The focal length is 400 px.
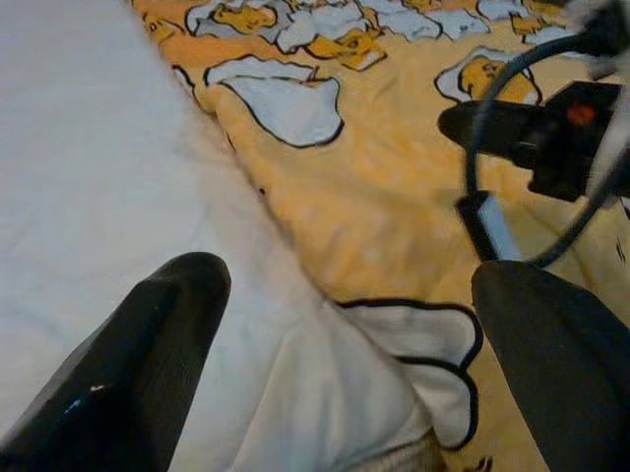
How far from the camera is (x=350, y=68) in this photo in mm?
509

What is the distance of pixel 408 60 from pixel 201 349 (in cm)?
55.2

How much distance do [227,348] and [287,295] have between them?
0.182ft

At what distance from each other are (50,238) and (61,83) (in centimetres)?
26.9

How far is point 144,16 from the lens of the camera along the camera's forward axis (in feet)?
1.990

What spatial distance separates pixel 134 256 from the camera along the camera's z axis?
300mm

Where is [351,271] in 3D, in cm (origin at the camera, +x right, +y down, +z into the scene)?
(2.5, 2.5, 28.7)

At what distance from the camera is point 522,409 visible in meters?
0.083

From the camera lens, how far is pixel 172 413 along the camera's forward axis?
0.237 feet

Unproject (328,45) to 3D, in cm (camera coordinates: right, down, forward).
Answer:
(1.5, -26.7, 55.6)

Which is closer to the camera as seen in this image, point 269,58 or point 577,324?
point 577,324

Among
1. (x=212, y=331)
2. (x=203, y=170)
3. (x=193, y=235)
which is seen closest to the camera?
(x=212, y=331)

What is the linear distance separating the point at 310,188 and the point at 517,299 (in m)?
0.255

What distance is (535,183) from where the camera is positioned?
0.227m

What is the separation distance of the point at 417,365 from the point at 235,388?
0.124 m

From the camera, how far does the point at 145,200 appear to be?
0.342 meters

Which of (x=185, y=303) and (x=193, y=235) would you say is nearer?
(x=185, y=303)

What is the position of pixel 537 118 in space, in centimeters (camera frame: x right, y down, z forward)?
(11.6, -6.3, 20.9)

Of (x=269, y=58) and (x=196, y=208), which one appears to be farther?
(x=269, y=58)

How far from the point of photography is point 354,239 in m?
0.295

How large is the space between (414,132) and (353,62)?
0.168 m

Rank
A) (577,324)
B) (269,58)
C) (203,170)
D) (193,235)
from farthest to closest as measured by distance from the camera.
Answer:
(269,58), (203,170), (193,235), (577,324)

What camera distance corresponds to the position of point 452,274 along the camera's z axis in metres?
0.272
